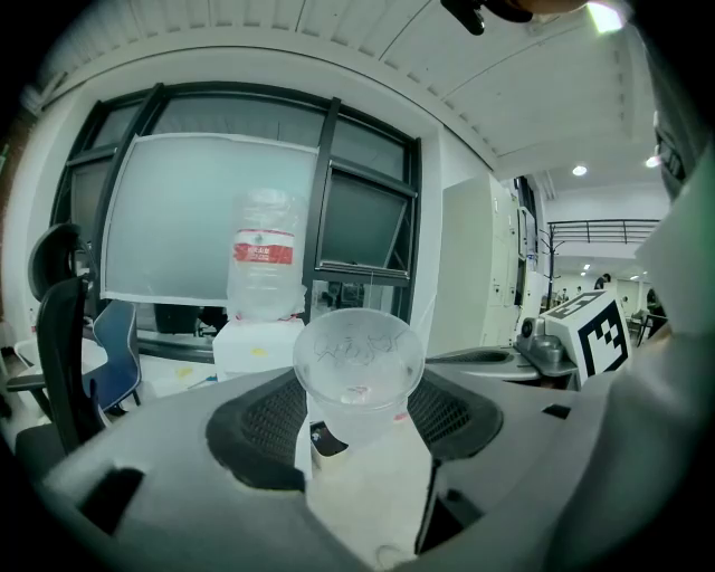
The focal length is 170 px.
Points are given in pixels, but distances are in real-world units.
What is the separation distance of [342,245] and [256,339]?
3.475 feet

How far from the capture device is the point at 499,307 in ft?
3.120

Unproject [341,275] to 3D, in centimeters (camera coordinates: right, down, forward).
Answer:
(-10.5, -6.0, 120.2)

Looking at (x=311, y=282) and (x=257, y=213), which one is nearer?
(x=257, y=213)

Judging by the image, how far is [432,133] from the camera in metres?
1.250

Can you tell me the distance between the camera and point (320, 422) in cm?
81.1

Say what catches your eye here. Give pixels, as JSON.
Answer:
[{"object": "white water dispenser", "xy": [260, 343]}, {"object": "large clear bottle", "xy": [265, 268]}, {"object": "clear plastic cup", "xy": [358, 374]}]

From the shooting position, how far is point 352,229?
1383mm

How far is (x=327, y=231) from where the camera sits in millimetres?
1291

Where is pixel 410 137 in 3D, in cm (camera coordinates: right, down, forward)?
(57.6, -154.2, 140.4)

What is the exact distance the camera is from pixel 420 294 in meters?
1.387

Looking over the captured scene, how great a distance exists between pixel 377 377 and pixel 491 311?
1156 millimetres

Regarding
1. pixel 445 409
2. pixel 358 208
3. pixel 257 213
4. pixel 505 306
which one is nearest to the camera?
pixel 445 409

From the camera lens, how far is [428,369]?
77 millimetres

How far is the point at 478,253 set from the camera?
93.3 centimetres

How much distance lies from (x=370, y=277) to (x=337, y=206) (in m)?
0.634

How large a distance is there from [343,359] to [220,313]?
1.367 meters

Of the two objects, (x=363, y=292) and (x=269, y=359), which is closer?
(x=269, y=359)
